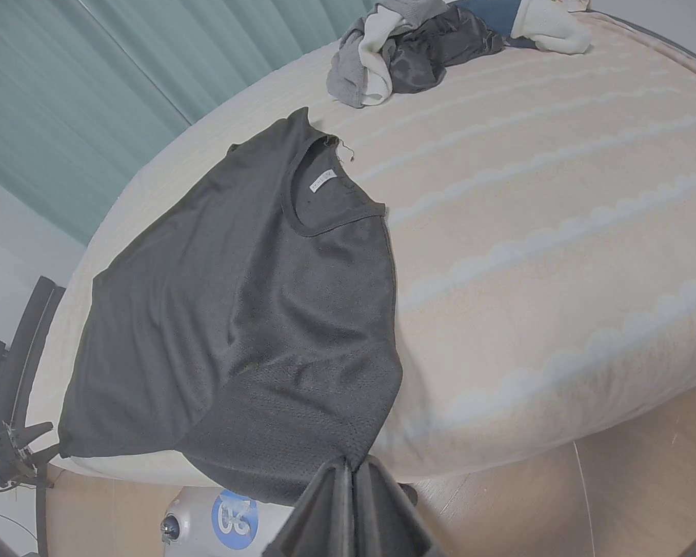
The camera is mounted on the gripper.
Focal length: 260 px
what depth is the surface at 193,157 at
Roughly is fine. Tell me briefly. -> The depth is 656mm.
camera-to-surface at 582,229 minus camera-to-surface at 368,393? Roughly is fine. Tell me briefly. -> That's about 25mm.
Estimate how far the surface at 275,320 lies from the surface at 242,224 in the physical scene. Roughly is fine. Tell me briefly. -> Around 138mm.
Taking depth into account, what's the distance between the surface at 368,393 and the surface at 193,157? Roughly is fine. Tell me briefly. -> Around 796mm, point to point.
